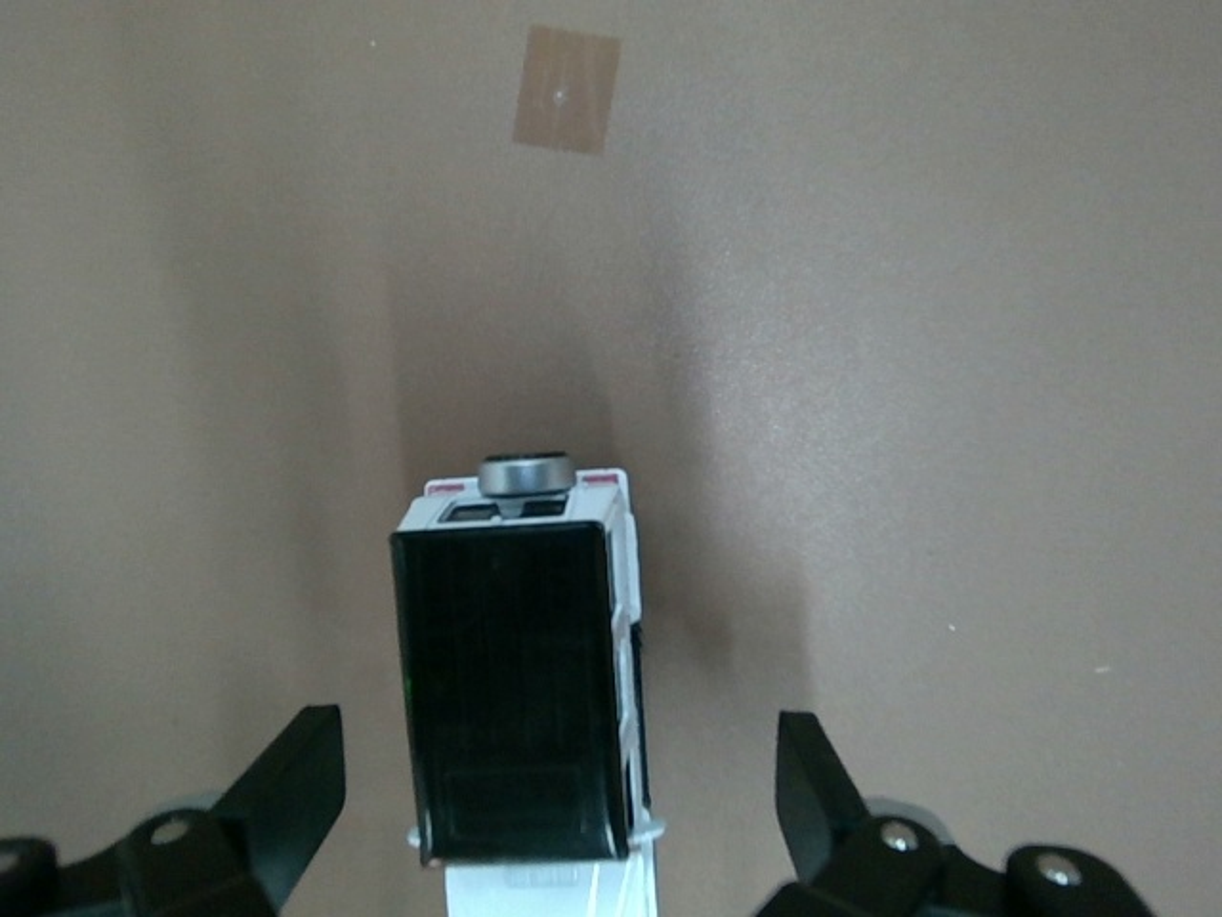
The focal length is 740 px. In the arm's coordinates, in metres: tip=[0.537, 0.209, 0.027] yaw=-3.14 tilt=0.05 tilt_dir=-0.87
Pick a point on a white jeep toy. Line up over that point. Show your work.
White jeep toy: pixel (520, 690)
Where the gripper would land: (567, 730)
Error right in the picture ~ -0.007 m
Error up in the picture ~ 0.019 m
Picture right, in the arm's axes = (cos(yaw), sin(yaw)) = (cos(-3.14), sin(-3.14)) = (-1.000, -0.002)
Picture up, in the arm's axes = (-sin(yaw), cos(yaw)) = (0.002, -1.000)
Move = error right * picture right + error up * picture up = -0.007 * (-1.000, -0.002) + 0.019 * (0.002, -1.000) = (0.007, -0.019) m
New position = tip + move = (0.537, 0.209) + (0.007, -0.019) = (0.544, 0.190) m
Distance to move = sqrt(0.007**2 + (-0.019)**2) = 0.02025 m
Lined up before the move (within 0.02 m)? 0.02025 >= 0.02, so no
